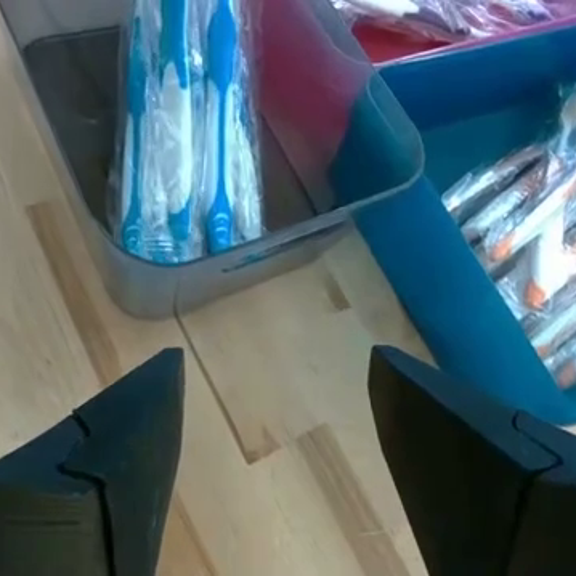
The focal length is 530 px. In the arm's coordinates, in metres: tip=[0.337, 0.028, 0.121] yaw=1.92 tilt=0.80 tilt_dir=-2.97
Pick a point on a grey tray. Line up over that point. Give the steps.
Grey tray: at (209, 263)
Where the gripper would land: (210, 450)
Gap right in the image ≈ -0.011 m
Gap up in the image ≈ 0.054 m
Image right, in the arm's axes = (cos(yaw), sin(yaw)) = (cos(1.92), sin(1.92)) = (-0.342, 0.940)
Image up, in the arm's axes = (-sin(yaw), cos(yaw)) = (-0.940, -0.342)
Move = gap right × image right + gap up × image up = -0.011 × (-0.342, 0.940) + 0.054 × (-0.940, -0.342) = (-0.047, -0.029) m
Target = tip + move = (0.337, 0.028) + (-0.047, -0.029) = (0.290, -0.001) m
Length of the move = √((-0.047)² + (-0.029)²) = 0.055 m
Lined up already (within 0.02 m)? 0.055 ≥ 0.02, so no
